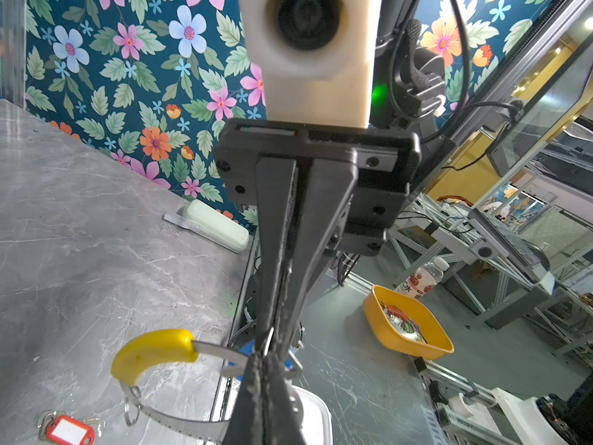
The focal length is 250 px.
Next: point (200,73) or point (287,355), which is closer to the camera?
point (287,355)

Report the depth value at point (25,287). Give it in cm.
30.0 centimeters

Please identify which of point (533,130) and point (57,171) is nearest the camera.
point (57,171)

